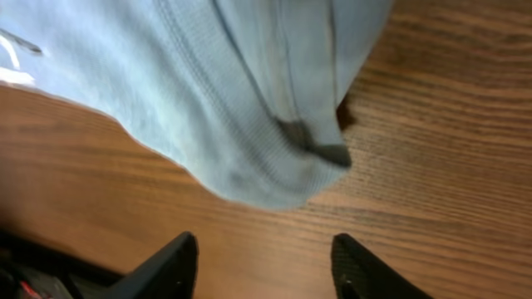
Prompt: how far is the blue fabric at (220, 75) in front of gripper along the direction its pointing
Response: 5.0 centimetres or so.

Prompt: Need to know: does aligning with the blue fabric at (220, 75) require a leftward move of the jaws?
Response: yep

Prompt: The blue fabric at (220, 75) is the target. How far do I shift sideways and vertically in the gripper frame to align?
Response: It's 1.9 centimetres to the left and 5.1 centimetres up in the gripper's frame.

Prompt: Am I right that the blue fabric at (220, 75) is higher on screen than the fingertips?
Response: Yep.

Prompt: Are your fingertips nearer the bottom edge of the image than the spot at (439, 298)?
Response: Nope.

